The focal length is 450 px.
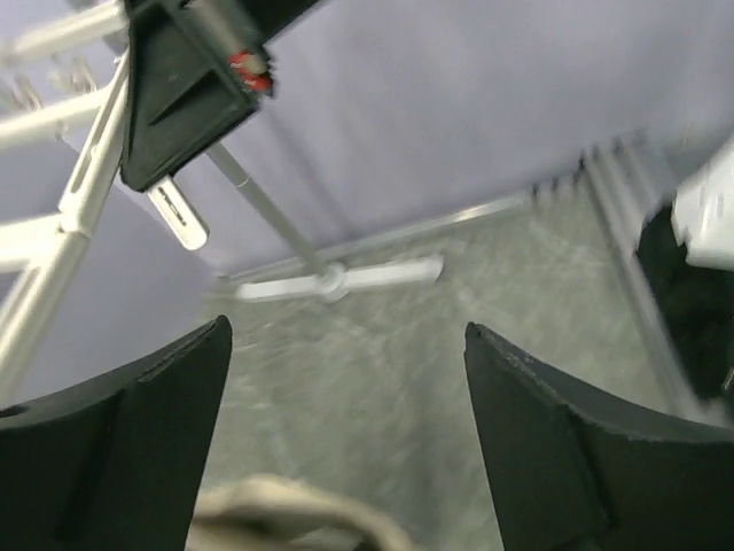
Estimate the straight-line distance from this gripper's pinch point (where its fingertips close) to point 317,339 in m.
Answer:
0.561

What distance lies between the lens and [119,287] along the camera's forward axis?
0.721 m

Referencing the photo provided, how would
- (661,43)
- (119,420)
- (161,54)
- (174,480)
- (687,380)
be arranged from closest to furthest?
(119,420) → (174,480) → (161,54) → (687,380) → (661,43)

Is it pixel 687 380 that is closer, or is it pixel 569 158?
pixel 687 380

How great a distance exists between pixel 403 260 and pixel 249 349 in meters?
0.295

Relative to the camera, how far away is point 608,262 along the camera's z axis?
1.879 feet

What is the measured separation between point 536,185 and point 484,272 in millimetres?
185

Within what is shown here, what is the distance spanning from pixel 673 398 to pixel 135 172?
0.519m

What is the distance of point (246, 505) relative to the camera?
0.842 ft

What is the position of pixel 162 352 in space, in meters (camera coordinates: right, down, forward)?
(-0.051, 0.019, 0.112)

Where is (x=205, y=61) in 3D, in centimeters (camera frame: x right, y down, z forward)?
(-7.9, -10.7, 22.1)

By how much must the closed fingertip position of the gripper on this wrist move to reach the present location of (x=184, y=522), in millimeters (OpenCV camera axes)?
(-40, 45, -36)

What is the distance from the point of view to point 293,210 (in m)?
0.795

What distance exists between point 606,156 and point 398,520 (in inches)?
22.76

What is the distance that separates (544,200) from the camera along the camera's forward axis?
2.204 ft

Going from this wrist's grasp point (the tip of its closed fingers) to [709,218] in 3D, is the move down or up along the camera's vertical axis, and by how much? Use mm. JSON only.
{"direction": "up", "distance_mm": 66}

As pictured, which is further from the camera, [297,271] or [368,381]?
[297,271]

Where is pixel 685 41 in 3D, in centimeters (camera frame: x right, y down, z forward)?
(39.3, -29.0, 54.6)

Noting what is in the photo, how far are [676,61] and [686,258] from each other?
343 millimetres

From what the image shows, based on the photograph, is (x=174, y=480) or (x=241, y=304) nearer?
(x=174, y=480)

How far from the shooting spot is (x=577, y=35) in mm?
545

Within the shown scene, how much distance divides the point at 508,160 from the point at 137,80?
580mm

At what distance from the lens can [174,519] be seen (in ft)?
0.353

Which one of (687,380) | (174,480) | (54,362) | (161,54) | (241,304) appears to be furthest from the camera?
(241,304)

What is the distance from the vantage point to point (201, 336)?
0.126 meters

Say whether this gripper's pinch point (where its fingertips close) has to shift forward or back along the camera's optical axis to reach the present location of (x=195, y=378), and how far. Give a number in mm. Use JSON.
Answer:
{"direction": "back", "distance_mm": 30}

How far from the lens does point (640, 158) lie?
637 millimetres
